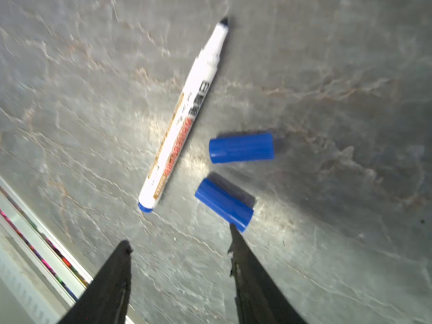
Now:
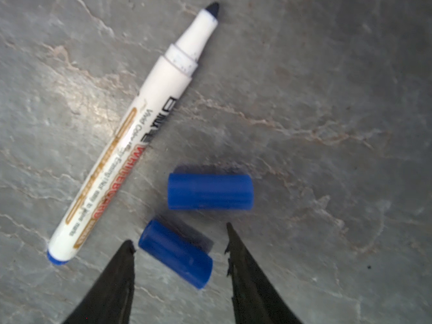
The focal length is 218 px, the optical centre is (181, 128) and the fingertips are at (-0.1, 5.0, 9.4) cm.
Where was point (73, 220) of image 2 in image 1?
[152, 175]
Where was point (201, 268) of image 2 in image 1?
[242, 214]
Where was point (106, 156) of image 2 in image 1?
[169, 127]
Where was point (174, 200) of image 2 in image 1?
[215, 158]
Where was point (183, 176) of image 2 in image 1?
[220, 138]
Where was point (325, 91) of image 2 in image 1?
[323, 56]
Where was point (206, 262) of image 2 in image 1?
[246, 210]
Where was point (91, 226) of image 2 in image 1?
[163, 181]
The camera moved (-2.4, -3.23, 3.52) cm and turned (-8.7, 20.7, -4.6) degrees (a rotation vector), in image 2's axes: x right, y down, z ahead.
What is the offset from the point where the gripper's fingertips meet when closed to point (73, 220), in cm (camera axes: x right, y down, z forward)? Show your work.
In image 1: (152, 175)
Lens distortion: small
With the camera's turn undone = (152, 175) rotated by (8.7, -20.7, 4.6) degrees = (62, 138)
Disparity in y = 138 − 220 = -82 px
Pixels from centre = 138 − 128 = 10 px
Depth = (focal length × move down − pixels from centre × move ahead) ÷ disparity = (218 × (-3.23) − 10 × 3.52) ÷ (-82) = (-704.14 − 35.2) ÷ (-82) = -739.34 ÷ (-82) = 9.0 cm
Right of the camera ≈ -4.5 cm
Down from the camera ≈ 3.6 cm
From the fingertips = (right, down, depth) − fingertips = (-4.5, 3.6, 9.0) − (-0.1, 5.0, 9.4) = (-4.4, -1.4, -0.4) cm
Between the fingers? maybe
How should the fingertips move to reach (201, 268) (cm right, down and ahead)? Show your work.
In image 1: (242, 214)
Lens distortion: small
With the camera's turn undone = (242, 214) rotated by (8.7, -20.7, 4.6) degrees = (155, 177)
Disparity in y = 177 − 268 = -91 px
Pixels from centre = 177 − 128 = 49 px
Depth = (focal length × move down − pixels from centre × move ahead) ÷ disparity = (218 × (-3.23) − 49 × 3.52) ÷ (-91) = (-704.14 − 172.48) ÷ (-91) = -876.62 ÷ (-91) = 9.6 cm
Right of the camera ≈ 0.8 cm
Down from the camera ≈ 5.8 cm
From the fingertips = (right, down, depth) − fingertips = (0.8, 5.8, 9.6) − (-0.1, 5.0, 9.4) = (0.9, 0.8, 0.2) cm
Between the fingers? yes
